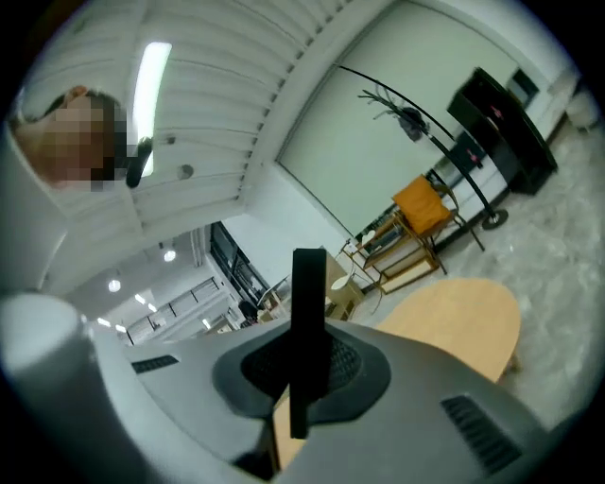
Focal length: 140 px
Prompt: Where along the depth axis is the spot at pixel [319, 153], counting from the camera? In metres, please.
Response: 1.824 m

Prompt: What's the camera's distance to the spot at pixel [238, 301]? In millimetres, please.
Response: 6017 mm

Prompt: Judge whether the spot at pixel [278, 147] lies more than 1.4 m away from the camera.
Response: Yes

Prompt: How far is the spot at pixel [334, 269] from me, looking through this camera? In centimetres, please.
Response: 219.8 cm

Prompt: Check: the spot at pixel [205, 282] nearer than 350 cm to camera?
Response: No

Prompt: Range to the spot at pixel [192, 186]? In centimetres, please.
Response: 178.6 cm

